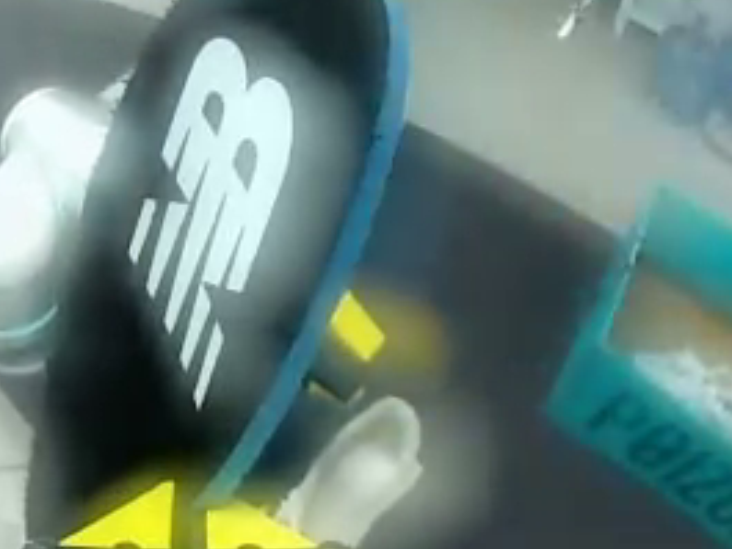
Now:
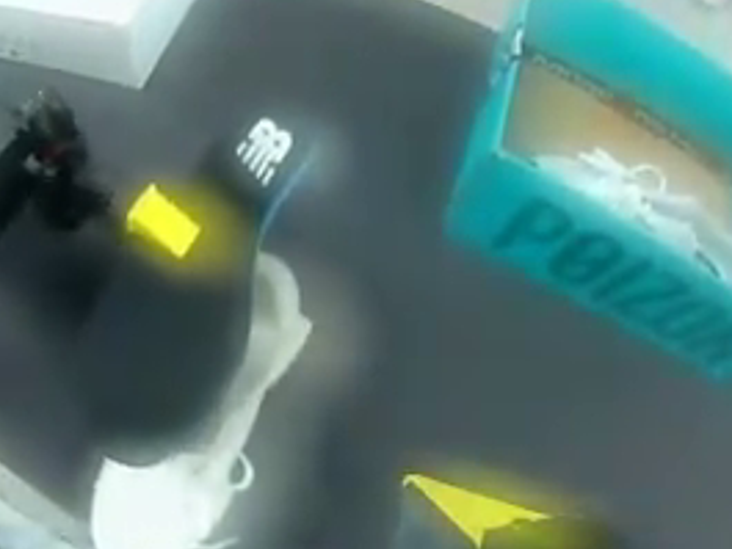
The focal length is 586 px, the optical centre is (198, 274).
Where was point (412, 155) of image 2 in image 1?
[530, 341]
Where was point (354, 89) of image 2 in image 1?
[491, 276]
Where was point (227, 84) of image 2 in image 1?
[386, 253]
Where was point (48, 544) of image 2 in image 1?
out of view
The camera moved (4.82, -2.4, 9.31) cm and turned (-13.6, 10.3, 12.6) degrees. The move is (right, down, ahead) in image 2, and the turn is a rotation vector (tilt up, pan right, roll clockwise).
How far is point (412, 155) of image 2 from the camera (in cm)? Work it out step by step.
Match in image 1: (530, 341)
Lens distortion: too large to triangulate
Depth by eye ≈ 57.8 cm
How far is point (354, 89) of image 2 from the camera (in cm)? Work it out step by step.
Match in image 1: (491, 276)
Lens distortion: too large to triangulate
Depth by eye ≈ 61.3 cm
